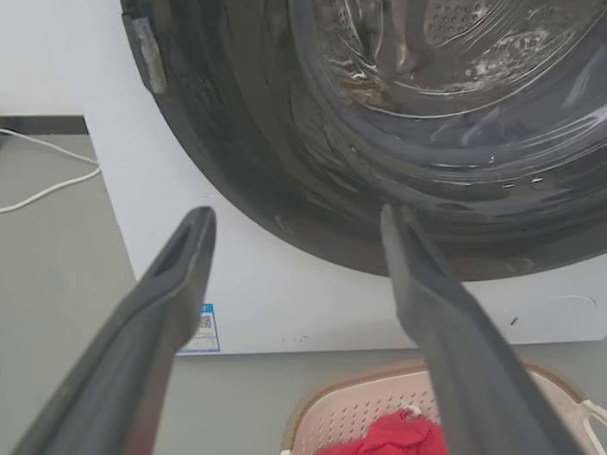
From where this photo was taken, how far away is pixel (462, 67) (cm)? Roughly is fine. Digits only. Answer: 36
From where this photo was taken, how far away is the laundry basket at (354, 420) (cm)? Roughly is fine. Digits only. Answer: 49
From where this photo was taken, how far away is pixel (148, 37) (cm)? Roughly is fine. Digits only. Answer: 25
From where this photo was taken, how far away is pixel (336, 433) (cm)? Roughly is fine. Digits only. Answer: 50
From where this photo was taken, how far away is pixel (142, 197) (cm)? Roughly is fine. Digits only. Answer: 39
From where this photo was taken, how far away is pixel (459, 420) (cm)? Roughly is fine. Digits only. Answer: 7
